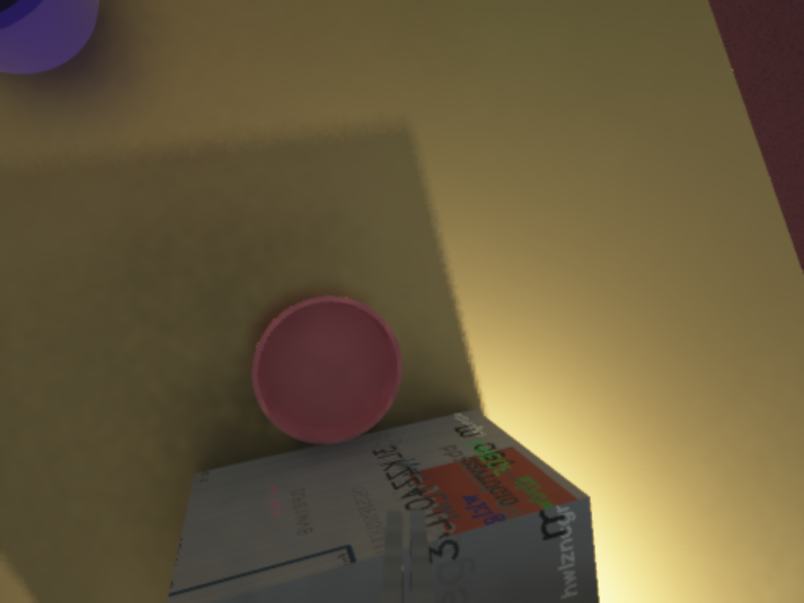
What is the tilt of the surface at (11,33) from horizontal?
88°

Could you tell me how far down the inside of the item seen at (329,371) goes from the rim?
1.0 cm

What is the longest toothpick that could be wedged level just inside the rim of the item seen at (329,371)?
5.9 cm

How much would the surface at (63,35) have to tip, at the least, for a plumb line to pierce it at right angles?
86°

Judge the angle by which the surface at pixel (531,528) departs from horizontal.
0°

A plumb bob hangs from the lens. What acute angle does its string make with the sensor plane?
74°

